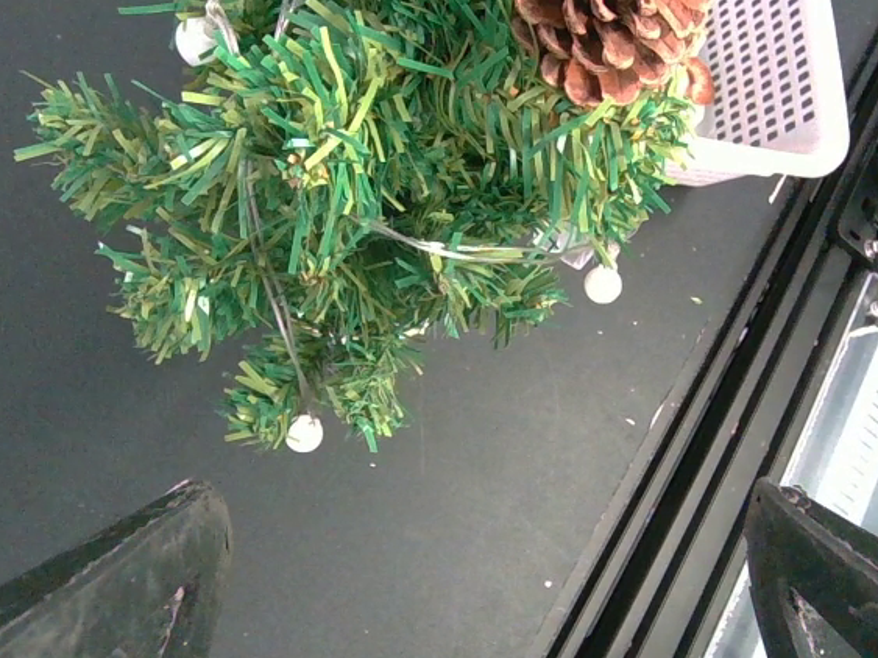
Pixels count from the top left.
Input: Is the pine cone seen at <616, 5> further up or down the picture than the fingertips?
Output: up
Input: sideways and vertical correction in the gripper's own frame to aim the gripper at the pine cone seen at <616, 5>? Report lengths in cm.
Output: 2.4 cm right / 7.3 cm up
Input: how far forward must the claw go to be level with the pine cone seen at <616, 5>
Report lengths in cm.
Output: 6.4 cm
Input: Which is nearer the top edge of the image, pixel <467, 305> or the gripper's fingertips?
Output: pixel <467, 305>
